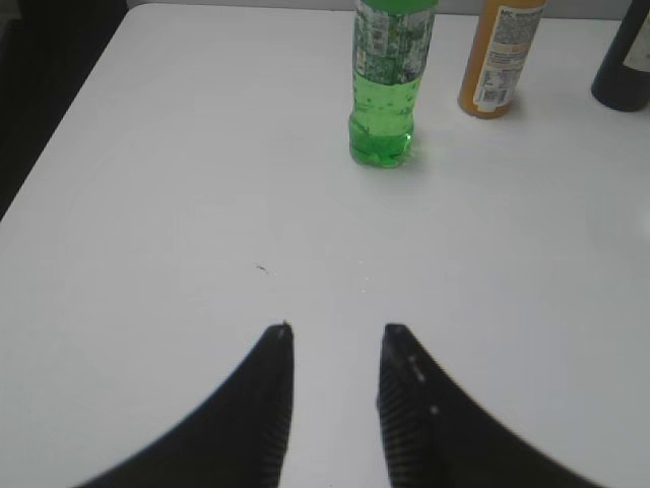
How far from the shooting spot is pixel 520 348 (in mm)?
356

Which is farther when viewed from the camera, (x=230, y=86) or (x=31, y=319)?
(x=230, y=86)

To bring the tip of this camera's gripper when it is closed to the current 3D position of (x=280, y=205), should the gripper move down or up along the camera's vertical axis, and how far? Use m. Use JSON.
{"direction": "up", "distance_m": 0.052}

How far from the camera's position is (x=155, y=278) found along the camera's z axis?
39.3 cm

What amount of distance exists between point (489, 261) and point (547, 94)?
244 millimetres

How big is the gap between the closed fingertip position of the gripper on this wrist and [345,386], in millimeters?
231

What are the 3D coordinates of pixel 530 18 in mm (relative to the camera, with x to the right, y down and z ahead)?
(174, -180, 432)

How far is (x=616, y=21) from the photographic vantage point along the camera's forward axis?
2.079 feet

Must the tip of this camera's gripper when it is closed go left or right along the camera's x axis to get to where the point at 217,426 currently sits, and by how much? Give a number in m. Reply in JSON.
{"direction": "left", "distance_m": 0.019}

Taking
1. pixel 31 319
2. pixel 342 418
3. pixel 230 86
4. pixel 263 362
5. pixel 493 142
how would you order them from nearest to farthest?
pixel 263 362 → pixel 342 418 → pixel 31 319 → pixel 493 142 → pixel 230 86

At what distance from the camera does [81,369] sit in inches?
13.66

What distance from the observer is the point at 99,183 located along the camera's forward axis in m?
0.457

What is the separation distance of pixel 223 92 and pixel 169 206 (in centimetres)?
16.8

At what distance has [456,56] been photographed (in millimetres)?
586

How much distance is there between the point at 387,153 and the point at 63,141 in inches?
12.42

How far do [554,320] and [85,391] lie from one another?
33.3cm

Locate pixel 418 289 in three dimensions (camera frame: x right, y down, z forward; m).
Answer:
(0.071, 0.047, 0.386)

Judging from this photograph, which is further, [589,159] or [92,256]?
[589,159]

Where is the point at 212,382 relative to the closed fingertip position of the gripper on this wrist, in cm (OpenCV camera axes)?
(-8.0, 7.2, 22.1)

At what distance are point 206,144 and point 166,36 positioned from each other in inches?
8.27

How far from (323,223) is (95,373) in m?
0.204

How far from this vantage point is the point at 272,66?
572mm

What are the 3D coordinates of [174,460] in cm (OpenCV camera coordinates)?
(-2.0, 3.1, 6.7)

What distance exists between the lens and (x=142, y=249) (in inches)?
16.16

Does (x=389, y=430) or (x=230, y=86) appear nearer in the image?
(x=389, y=430)

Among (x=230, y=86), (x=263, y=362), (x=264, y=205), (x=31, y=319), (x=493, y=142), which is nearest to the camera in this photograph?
(x=263, y=362)

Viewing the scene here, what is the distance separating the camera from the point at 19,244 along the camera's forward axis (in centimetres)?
41.4
